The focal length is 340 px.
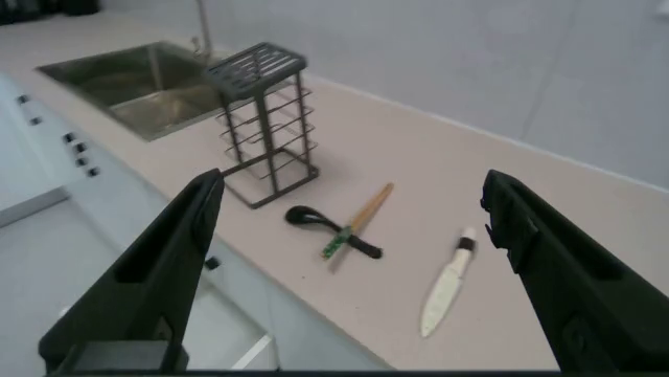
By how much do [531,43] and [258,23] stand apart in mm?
815

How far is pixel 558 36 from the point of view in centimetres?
63.5

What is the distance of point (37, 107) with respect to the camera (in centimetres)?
111.3

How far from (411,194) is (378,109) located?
1.178 ft

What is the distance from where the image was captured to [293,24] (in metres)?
1.015

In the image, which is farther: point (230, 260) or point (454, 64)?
point (454, 64)

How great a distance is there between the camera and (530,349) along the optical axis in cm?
38.8

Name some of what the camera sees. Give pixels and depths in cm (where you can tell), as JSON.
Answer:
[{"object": "rack", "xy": [261, 124]}, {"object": "spoon", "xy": [304, 216], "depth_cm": 52.2}, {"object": "chopsticks", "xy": [359, 220], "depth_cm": 52.7}, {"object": "knife", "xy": [447, 284], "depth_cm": 44.6}]

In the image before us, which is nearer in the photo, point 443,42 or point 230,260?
point 230,260

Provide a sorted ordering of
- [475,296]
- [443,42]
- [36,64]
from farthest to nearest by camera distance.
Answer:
[36,64] > [443,42] > [475,296]

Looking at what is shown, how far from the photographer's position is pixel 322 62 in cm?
101.6

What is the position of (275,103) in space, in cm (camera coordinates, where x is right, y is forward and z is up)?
(-14.9, 90.1, 23.3)

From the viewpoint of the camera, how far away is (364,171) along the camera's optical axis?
0.660 m

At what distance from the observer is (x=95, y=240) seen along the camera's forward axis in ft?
4.864

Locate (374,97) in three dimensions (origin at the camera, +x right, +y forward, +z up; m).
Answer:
(0.123, 0.945, 0.259)

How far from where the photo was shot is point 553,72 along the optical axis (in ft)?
2.195

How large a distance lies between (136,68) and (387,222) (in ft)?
3.928

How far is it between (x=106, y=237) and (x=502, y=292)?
1620 mm
